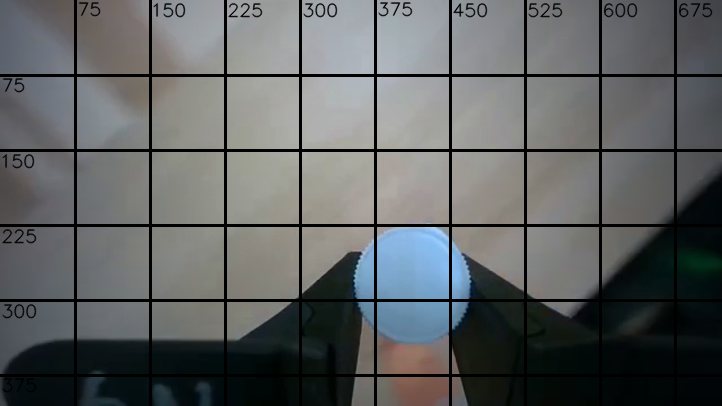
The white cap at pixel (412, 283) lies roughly 30 mm from the fingertips.
